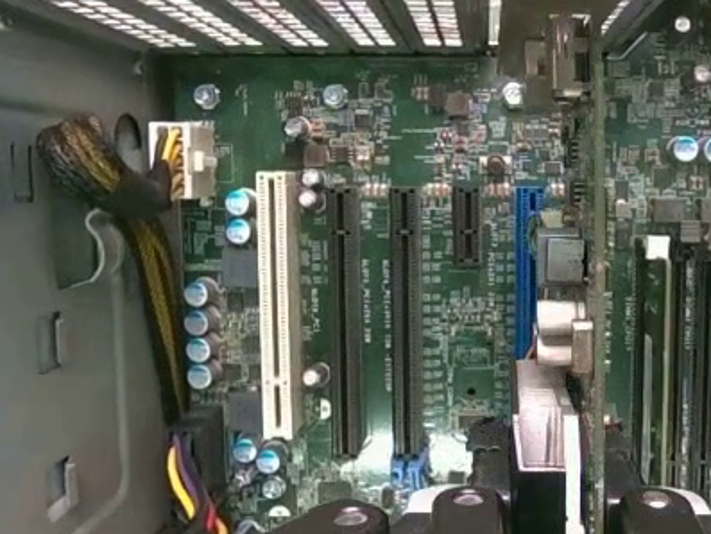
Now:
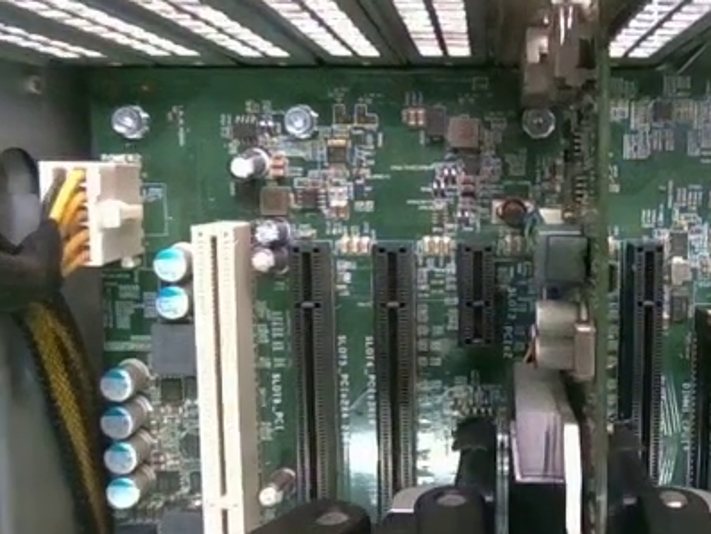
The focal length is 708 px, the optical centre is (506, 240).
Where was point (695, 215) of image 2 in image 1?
[634, 168]
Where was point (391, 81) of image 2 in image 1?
[403, 66]
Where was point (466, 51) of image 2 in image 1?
[458, 42]
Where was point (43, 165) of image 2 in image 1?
[152, 124]
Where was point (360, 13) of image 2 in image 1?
[386, 15]
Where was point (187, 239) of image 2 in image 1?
[249, 183]
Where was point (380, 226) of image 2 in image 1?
[394, 175]
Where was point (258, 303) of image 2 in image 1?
[301, 235]
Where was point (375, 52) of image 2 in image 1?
[392, 43]
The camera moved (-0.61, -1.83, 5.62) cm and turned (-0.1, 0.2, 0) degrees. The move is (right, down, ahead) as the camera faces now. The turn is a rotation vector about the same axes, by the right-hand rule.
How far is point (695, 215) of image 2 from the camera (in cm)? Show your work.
Match in image 1: (634, 168)
Lens distortion: small
With the camera's turn undone = (634, 168) rotated by (0.1, -0.2, 0) degrees = (631, 167)
Parallax in x = 631 - 695 = -64 px
Pixels from centre = 631 - 506 = 125 px
Depth = (focal length * move right - pixels from centre * move ahead) / parallax = (708 * (-0.61) - 125 * 5.62) / (-64) = (-431.88 - 702.5) / (-64) = -1134.38 / (-64) = 17.7 cm
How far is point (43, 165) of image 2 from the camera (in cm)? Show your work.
Match in image 1: (152, 124)
Lens distortion: small
With the camera's turn undone = (152, 124) rotated by (0.1, -0.2, 0) degrees = (149, 123)
Parallax in x = 149 - 43 = 106 px
Pixels from centre = 149 - 506 = -357 px
Depth = (focal length * move right - pixels from centre * move ahead) / parallax = (708 * (-0.61) - (-357) * 5.62) / 106 = (-431.88 - (-2006.34)) / 106 = 1574.46 / 106 = 14.9 cm
